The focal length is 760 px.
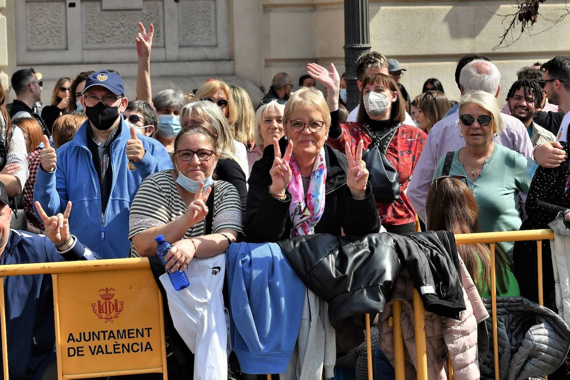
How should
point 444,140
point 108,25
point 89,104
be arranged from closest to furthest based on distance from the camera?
point 89,104
point 444,140
point 108,25

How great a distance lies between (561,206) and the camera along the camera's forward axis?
14.6ft

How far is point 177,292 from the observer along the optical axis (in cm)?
374

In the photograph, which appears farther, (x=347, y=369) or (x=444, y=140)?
(x=444, y=140)

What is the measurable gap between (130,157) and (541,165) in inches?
96.6

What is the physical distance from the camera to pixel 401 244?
12.7ft

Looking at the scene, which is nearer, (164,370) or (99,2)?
(164,370)

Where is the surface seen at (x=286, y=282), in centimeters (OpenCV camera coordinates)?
(1, 46, 380)

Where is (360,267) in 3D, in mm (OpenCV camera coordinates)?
(379, 390, 3805)

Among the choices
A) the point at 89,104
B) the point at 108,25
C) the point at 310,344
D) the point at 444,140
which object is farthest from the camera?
the point at 108,25

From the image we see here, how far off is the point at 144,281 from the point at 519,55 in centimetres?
880

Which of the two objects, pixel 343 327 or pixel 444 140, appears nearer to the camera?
pixel 343 327

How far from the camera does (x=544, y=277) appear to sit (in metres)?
4.48

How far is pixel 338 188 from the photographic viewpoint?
407 cm

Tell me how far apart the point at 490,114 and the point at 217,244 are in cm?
223

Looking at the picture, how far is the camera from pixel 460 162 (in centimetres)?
506

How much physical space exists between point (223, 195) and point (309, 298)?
2.45 ft

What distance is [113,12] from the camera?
10.8m

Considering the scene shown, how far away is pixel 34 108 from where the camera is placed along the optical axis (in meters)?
8.67

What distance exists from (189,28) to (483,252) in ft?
25.6

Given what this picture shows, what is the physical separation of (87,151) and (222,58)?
22.4ft

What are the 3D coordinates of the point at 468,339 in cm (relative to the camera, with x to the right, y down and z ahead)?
(95, 77, 391)

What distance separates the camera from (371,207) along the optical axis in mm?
3854
